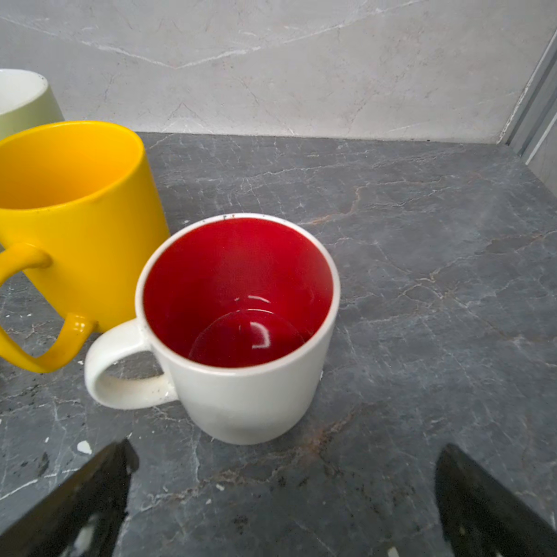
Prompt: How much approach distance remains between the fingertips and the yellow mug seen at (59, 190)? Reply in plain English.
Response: Counting only the direction the gripper points, the yellow mug seen at (59, 190) is ahead of the jaw tips by 13 centimeters.

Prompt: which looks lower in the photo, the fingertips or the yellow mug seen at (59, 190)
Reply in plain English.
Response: In the photo, the fingertips appear lower than the yellow mug seen at (59, 190).

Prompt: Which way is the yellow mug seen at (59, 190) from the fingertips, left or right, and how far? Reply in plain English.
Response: Laterally, the yellow mug seen at (59, 190) lies away from the gripper tips by 13 centimeters to the left.

